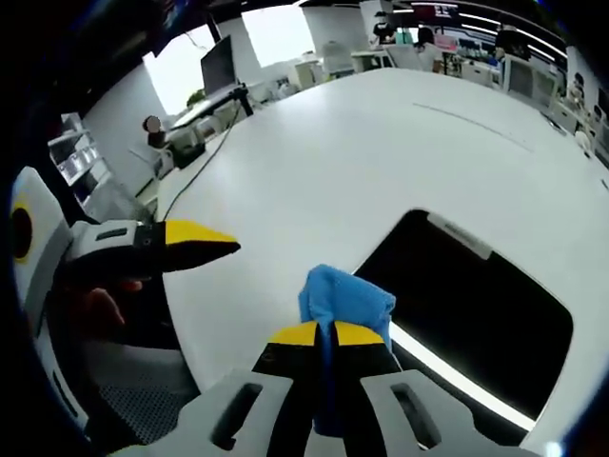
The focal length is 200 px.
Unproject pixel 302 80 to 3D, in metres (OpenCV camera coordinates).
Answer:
(-0.325, -3.276, 3.385)

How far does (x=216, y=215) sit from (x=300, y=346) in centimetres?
23.6

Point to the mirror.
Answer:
(477, 305)

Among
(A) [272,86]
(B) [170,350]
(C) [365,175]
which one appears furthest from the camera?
(A) [272,86]

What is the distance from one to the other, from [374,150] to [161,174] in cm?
248.5

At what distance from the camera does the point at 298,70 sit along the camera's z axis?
320.1cm

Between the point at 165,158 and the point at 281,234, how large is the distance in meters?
2.620

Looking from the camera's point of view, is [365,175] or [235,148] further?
[235,148]

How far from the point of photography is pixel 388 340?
10.7 cm

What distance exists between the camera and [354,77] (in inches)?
25.50

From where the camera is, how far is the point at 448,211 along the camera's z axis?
0.553ft

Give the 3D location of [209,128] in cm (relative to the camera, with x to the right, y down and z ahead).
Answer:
(-166.0, -163.0, 247.3)

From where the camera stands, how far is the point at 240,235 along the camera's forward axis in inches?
8.63

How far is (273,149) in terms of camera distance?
1.105 ft

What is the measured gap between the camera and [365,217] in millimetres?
190

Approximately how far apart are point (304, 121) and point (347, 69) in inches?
126.33

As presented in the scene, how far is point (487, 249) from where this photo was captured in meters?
0.128

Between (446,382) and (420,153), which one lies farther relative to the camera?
(420,153)
